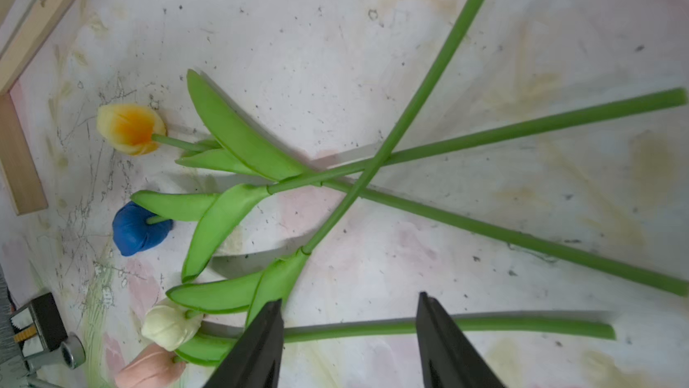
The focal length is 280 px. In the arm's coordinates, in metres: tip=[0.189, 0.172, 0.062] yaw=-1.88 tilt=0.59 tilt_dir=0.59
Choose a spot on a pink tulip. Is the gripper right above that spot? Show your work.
Pink tulip: at (148, 369)
Spot straight below the gripper: (395, 254)
Offset right in the image ≈ -0.192 m
Offset up in the image ≈ -0.120 m
Image right, in the arm's axes = (cos(yaw), sin(yaw)) = (cos(-1.88), sin(-1.88)) = (-0.304, -0.953)
Image up, in the arm's axes = (-sin(yaw), cos(yaw)) = (0.953, -0.304)
Move = offset right · image right + offset up · image up = -0.192 · (-0.304, -0.953) + (-0.120) · (0.953, -0.304) = (-0.056, 0.219) m
New position = tip + move = (0.189, 0.172) + (-0.056, 0.219) = (0.133, 0.391) m
Length of the move = √((-0.056)² + 0.219²) = 0.226 m
Lined up (within 0.02 m)? 0.226 ≥ 0.02, so no
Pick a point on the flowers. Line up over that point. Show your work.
Flowers: at (251, 155)
Spot straight below the gripper: (395, 254)
Offset right in the image ≈ -0.079 m
Offset up in the image ≈ 0.045 m
Image right, in the arm's axes = (cos(yaw), sin(yaw)) = (cos(-1.88), sin(-1.88)) = (-0.304, -0.953)
Image up, in the arm's axes = (-sin(yaw), cos(yaw)) = (0.953, -0.304)
Move = offset right · image right + offset up · image up = -0.079 · (-0.304, -0.953) + 0.045 · (0.953, -0.304) = (0.067, 0.062) m
New position = tip + move = (0.189, 0.172) + (0.067, 0.062) = (0.256, 0.234) m
Length of the move = √(0.067² + 0.062²) = 0.091 m
Already lined up (within 0.02 m)? 0.091 ≥ 0.02, so no
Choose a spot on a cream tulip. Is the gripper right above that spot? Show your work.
Cream tulip: at (170, 321)
Spot straight below the gripper: (395, 254)
Offset right in the image ≈ -0.158 m
Offset up in the image ≈ -0.071 m
Image right, in the arm's axes = (cos(yaw), sin(yaw)) = (cos(-1.88), sin(-1.88)) = (-0.304, -0.953)
Image up, in the arm's axes = (-sin(yaw), cos(yaw)) = (0.953, -0.304)
Move = offset right · image right + offset up · image up = -0.158 · (-0.304, -0.953) + (-0.071) · (0.953, -0.304) = (-0.020, 0.172) m
New position = tip + move = (0.189, 0.172) + (-0.020, 0.172) = (0.169, 0.344) m
Length of the move = √((-0.020)² + 0.172²) = 0.173 m
Lined up (within 0.02 m)? 0.173 ≥ 0.02, so no
